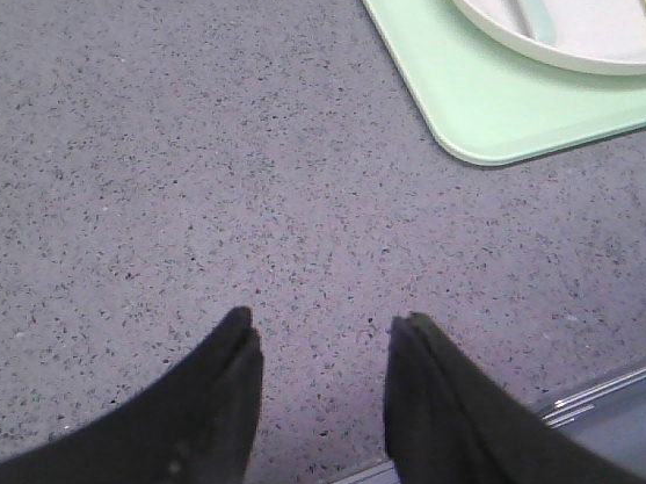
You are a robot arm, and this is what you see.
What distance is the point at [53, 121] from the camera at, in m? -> 0.350
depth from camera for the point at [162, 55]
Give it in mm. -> 378
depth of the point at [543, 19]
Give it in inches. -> 15.1
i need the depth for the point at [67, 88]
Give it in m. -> 0.363
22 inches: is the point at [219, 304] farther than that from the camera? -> No
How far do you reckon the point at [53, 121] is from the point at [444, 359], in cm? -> 32.7
